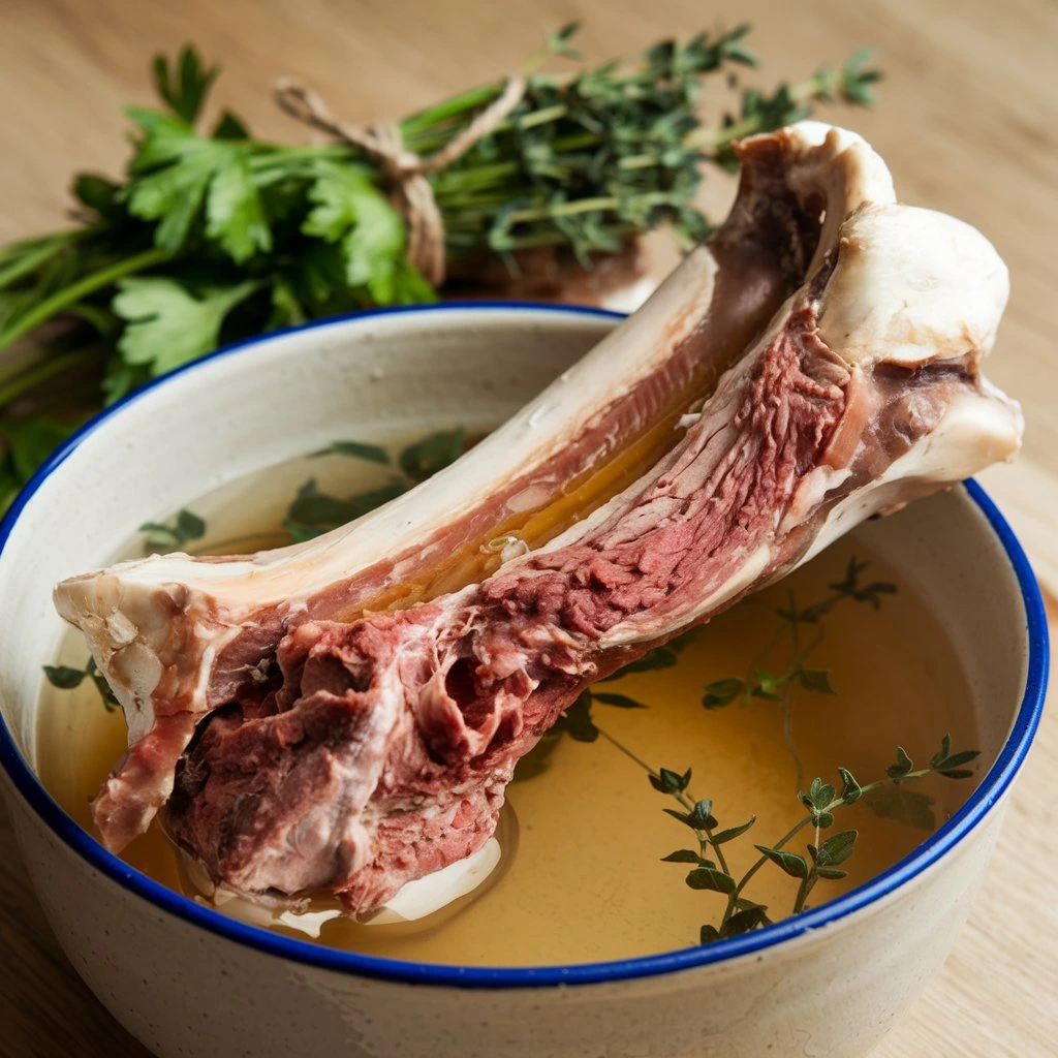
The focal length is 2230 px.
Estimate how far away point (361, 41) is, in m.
0.725
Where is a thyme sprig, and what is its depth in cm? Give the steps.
Position in the image: (781, 852)
Edge pixels: (666, 863), (977, 754)
Span in the image = √((977 - 666)² + (863 - 754)²) = 330 px
Real span ≈ 5.8 cm
Distance from the camera = focal length × real span / span in the image = 2230 × 5.8 / 330 = 39.2 cm
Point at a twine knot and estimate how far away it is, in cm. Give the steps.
Position in the image: (403, 162)
Edge pixels: (276, 82), (443, 219)
Span in the image = √((443 - 276)² + (219 - 82)²) = 216 px
Real span ≈ 5.6 cm
Distance from the camera = focal length × real span / span in the image = 2230 × 5.6 / 216 = 57.8 cm
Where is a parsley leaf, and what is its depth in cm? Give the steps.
Position in the image: (173, 319)
Edge pixels: (122, 336), (260, 284)
Span in the image = √((260 - 122)² + (336 - 284)²) = 147 px
Real span ≈ 3.6 cm
Distance from the camera = focal length × real span / span in the image = 2230 × 3.6 / 147 = 54.6 cm
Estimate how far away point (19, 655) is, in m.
0.425
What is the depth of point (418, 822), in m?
0.377
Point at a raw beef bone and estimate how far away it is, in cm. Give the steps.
Position in the image: (619, 582)
Edge pixels: (107, 841), (982, 241)
Span in the image = √((982 - 107)² + (841 - 241)²) = 1061 px
Real span ≈ 18.3 cm
Distance from the camera = focal length × real span / span in the image = 2230 × 18.3 / 1061 = 38.5 cm
